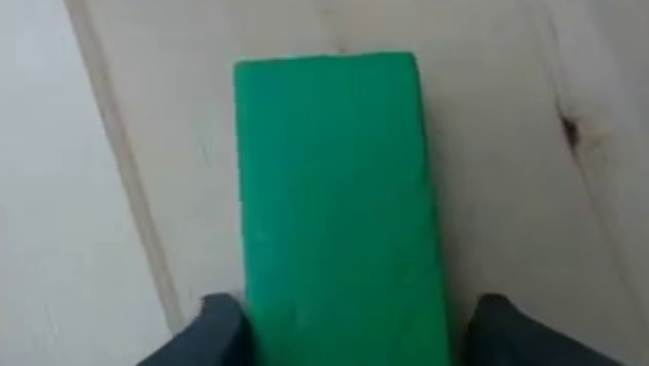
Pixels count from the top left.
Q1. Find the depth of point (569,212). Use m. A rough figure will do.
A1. 0.12 meters

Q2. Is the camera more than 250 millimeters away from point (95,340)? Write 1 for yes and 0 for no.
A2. 0

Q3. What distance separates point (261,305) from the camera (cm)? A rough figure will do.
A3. 9 centimeters

